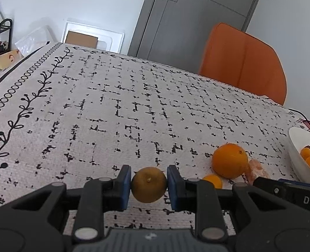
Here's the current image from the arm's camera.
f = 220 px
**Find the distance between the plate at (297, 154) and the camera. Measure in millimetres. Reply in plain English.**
Looking through the camera, the plate at (297, 154) is about 265 millimetres away.

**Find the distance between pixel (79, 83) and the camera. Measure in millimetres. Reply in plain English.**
Looking through the camera, pixel (79, 83) is about 298 millimetres away.

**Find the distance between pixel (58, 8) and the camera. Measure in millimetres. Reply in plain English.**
Looking through the camera, pixel (58, 8) is about 1341 millimetres away.

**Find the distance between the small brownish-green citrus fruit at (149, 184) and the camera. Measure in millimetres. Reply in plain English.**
Looking through the camera, the small brownish-green citrus fruit at (149, 184) is about 123 millimetres away.

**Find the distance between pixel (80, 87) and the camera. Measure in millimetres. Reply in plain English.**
Looking through the camera, pixel (80, 87) is about 288 millimetres away.

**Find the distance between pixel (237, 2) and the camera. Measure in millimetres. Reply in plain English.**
Looking through the camera, pixel (237, 2) is about 1466 millimetres away.

